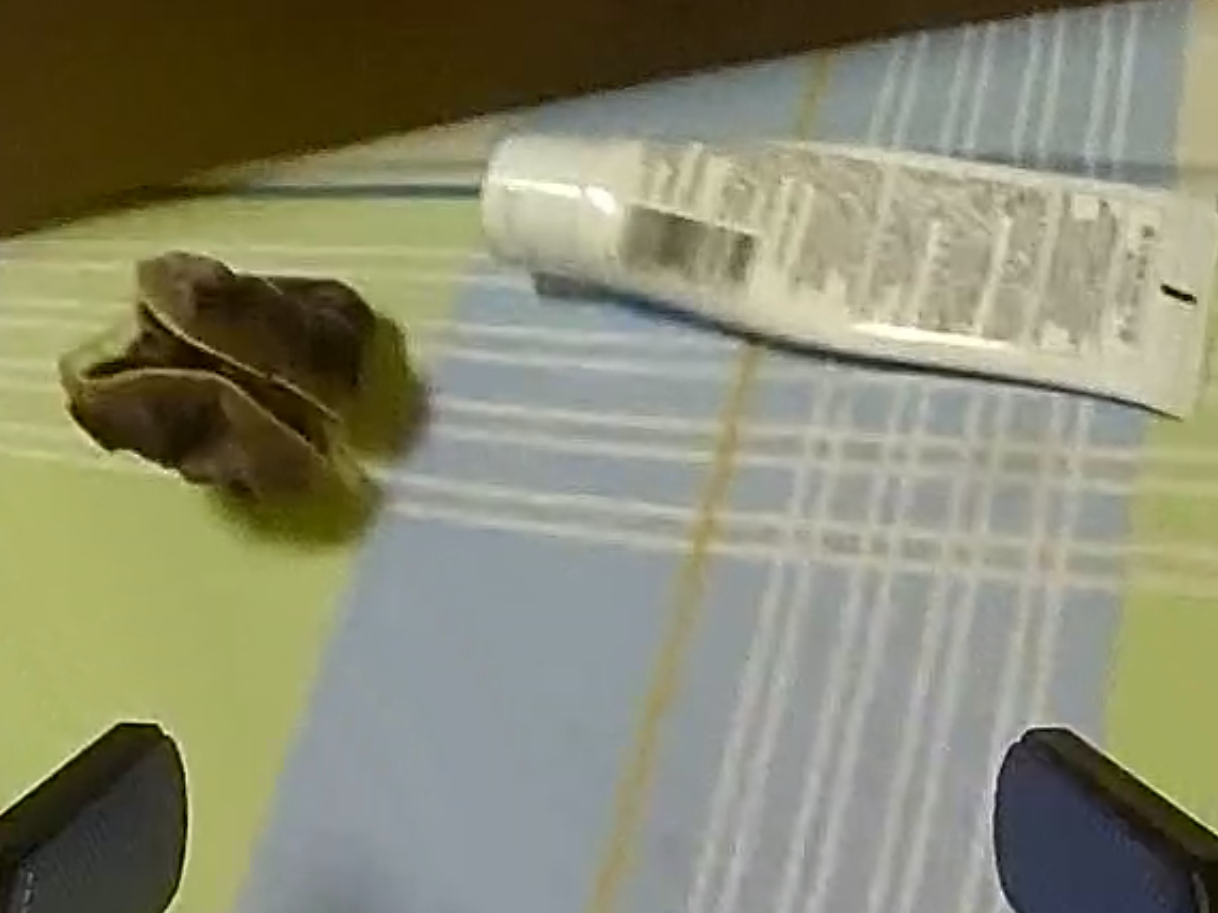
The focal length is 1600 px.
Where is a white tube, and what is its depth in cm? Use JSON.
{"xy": [952, 267], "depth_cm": 28.3}
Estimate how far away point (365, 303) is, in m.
0.327
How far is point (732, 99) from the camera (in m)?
0.328
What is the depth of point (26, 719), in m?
0.321
